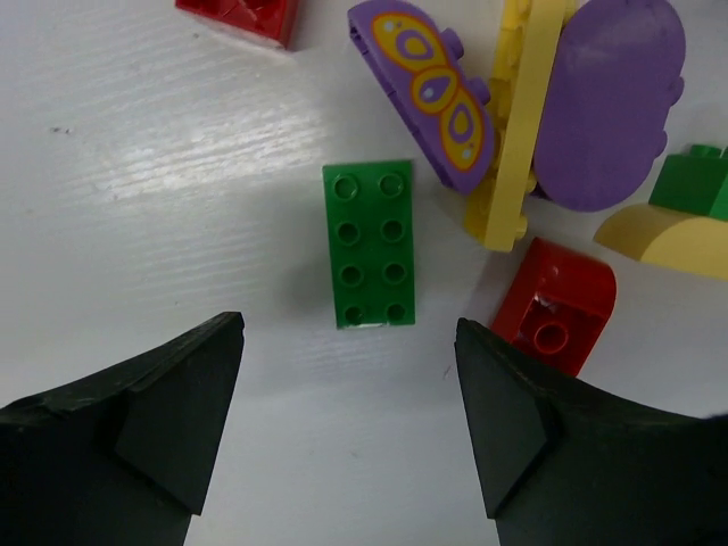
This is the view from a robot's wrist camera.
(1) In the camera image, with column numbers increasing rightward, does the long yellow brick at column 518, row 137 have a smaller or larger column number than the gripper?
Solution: Larger.
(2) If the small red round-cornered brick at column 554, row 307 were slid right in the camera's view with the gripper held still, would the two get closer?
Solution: No.
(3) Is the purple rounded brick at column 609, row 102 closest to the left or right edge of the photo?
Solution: Right.
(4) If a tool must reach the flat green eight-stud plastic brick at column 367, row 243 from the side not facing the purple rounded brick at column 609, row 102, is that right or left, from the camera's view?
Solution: Left.
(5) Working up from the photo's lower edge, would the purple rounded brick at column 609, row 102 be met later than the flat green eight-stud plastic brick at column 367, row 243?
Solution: Yes.
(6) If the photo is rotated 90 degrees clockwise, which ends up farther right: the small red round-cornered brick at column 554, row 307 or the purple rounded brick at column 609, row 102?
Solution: The purple rounded brick.
